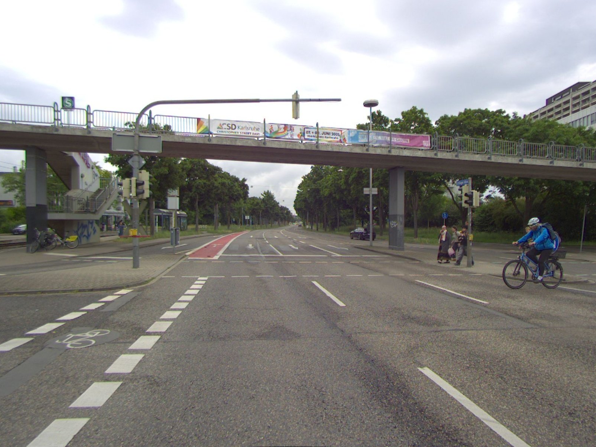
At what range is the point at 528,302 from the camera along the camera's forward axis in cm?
731

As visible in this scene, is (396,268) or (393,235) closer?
(396,268)

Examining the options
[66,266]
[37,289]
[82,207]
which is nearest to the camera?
[37,289]

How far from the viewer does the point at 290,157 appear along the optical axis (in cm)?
2088

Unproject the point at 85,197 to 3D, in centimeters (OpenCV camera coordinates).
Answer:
(-1272, -146, 2186)

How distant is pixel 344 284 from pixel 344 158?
13428mm

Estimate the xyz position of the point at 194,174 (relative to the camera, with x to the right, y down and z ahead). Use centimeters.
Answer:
(-1377, -625, 4855)

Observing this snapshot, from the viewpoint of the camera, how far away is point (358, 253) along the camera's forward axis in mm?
18231

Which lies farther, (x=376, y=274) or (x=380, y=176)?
(x=380, y=176)

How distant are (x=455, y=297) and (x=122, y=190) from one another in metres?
10.2

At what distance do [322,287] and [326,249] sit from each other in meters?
12.3

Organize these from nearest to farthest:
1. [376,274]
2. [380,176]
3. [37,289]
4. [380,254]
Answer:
1. [37,289]
2. [376,274]
3. [380,254]
4. [380,176]

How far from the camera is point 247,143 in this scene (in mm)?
19318

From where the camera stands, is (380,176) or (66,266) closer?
(66,266)

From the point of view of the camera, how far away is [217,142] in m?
19.3

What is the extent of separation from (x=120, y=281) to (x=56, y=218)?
60.7 feet

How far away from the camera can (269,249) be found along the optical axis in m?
19.8

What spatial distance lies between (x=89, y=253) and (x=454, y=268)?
51.0 ft

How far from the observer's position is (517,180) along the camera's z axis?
2962 centimetres

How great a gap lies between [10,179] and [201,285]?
85.1 metres

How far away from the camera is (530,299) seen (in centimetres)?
758

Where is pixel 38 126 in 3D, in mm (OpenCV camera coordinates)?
(-12162, -4370, 17063)

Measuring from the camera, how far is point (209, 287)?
8.32 meters
